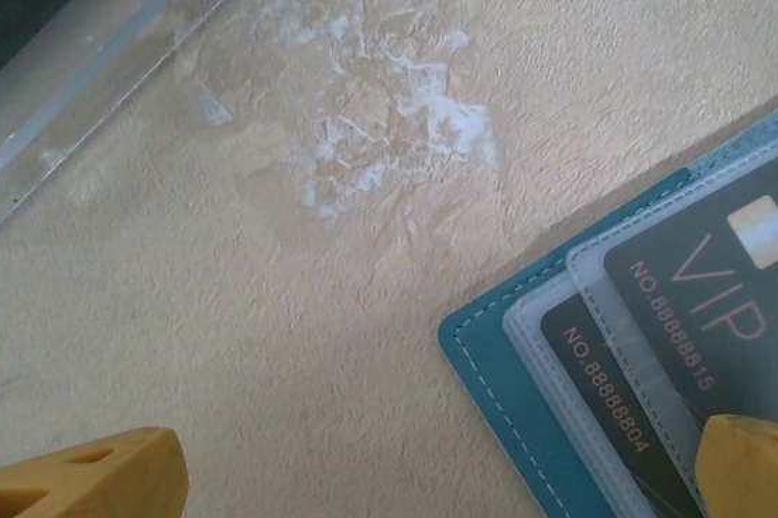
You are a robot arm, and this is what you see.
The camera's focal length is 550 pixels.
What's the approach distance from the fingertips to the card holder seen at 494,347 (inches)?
about 0.6 in
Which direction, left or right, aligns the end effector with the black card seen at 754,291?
right
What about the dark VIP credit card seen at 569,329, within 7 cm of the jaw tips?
yes
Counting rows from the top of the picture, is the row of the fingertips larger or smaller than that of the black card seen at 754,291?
larger
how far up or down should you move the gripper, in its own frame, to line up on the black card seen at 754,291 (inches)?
up 0.9 in
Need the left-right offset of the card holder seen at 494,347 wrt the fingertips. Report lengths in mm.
right 11 mm
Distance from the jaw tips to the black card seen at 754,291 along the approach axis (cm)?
about 1.2 cm
